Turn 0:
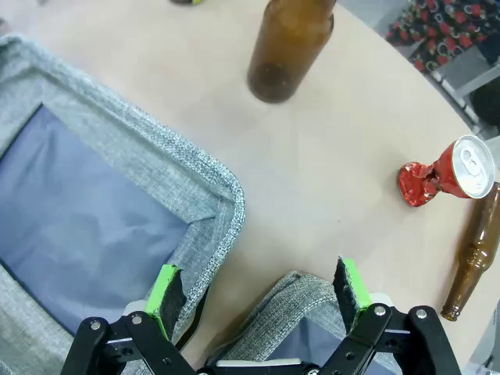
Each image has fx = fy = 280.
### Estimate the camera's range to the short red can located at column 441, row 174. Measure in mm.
I'd estimate 207 mm.

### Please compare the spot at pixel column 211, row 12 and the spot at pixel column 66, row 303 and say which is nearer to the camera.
Should be the spot at pixel column 66, row 303.

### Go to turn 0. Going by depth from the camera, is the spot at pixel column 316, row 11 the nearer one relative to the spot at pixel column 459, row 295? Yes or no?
yes

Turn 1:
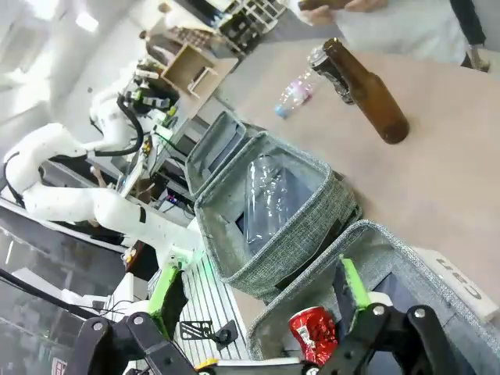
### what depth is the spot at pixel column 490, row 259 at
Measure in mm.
Close to 225 mm.

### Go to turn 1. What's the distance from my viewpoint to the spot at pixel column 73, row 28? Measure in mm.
Looks like 2959 mm.

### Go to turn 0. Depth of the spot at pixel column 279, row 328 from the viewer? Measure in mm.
Somewhere near 176 mm.

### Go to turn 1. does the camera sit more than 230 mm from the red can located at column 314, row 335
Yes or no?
yes

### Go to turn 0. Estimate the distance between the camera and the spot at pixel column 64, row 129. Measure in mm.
Depth: 236 mm.

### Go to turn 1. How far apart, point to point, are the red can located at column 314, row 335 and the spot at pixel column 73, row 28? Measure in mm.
They're about 4479 mm apart.

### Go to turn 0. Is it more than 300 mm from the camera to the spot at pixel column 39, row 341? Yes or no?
no

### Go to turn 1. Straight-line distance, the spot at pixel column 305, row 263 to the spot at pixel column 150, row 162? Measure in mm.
I get 2339 mm.

